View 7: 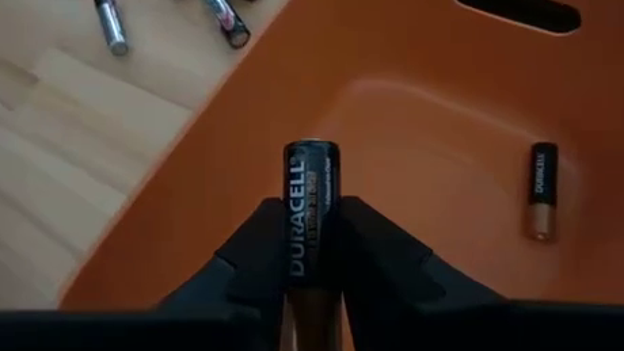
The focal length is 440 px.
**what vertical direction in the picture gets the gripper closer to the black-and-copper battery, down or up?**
up

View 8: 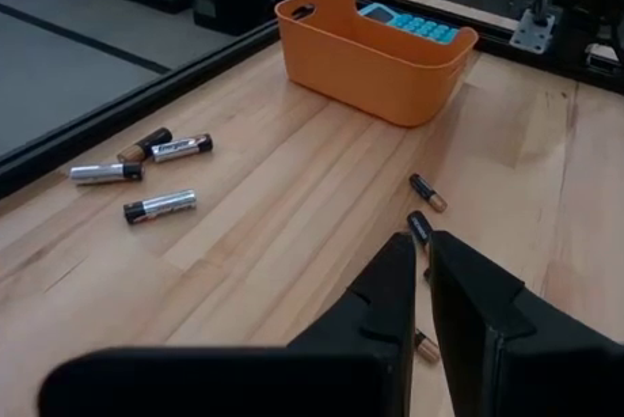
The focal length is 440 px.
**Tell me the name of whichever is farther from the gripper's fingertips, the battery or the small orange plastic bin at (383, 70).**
small orange plastic bin

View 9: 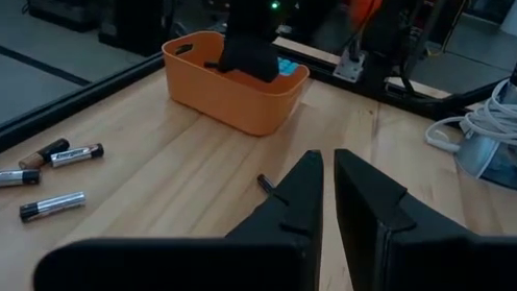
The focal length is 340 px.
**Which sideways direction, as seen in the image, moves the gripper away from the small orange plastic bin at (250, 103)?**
right

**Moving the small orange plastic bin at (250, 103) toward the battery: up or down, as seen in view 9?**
down

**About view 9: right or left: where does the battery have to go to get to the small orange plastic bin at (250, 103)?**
right

